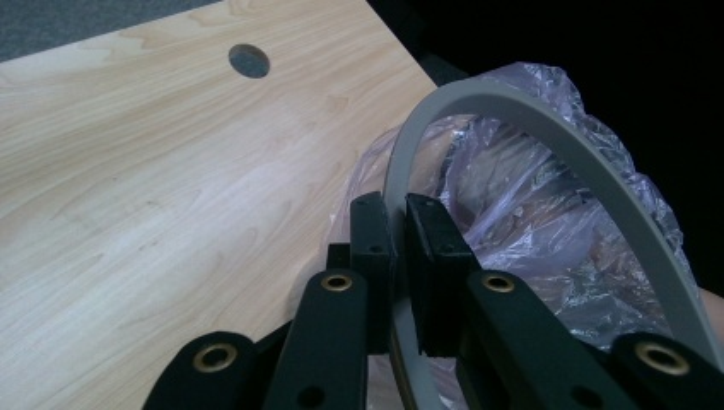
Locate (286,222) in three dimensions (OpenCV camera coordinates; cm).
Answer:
(-8.0, 1.9, 39.2)

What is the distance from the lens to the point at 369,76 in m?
0.53

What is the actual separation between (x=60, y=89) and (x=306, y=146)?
23.6 cm

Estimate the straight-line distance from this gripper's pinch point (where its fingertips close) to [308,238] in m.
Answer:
0.29

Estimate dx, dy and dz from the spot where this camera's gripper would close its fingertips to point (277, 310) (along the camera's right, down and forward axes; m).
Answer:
(-0.091, 0.093, 0.243)

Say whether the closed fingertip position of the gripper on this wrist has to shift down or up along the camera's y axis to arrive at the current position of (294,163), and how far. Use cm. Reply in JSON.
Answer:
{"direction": "up", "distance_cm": 5.5}

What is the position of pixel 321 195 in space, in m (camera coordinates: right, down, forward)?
(-0.046, -0.011, 0.424)

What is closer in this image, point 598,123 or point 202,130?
point 598,123

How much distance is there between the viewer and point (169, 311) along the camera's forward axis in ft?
1.03

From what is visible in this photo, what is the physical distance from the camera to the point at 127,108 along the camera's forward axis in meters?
0.36

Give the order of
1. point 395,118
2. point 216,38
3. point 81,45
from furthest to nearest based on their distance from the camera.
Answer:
point 395,118, point 216,38, point 81,45

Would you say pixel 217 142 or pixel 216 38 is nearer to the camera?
pixel 217 142

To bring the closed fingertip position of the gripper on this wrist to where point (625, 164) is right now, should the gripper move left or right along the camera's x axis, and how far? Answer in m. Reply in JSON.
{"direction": "right", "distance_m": 0.162}

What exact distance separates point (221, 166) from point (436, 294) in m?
0.35

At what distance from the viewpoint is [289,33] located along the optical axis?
48.7cm

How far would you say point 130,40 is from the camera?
1.259 feet

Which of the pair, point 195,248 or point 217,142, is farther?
point 217,142

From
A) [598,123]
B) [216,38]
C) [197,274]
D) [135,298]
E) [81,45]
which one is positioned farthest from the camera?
[216,38]

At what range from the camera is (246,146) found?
0.40 meters

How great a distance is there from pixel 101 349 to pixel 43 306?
5.3 centimetres

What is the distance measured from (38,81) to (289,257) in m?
0.28

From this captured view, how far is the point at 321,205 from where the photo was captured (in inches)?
16.49

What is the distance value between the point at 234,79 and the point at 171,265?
0.22 meters

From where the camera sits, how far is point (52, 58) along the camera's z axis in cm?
34.2

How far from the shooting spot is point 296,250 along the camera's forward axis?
1.267ft

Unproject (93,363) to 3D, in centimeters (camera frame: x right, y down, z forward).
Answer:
(-20.5, 12.0, 28.0)

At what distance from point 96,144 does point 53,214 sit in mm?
72
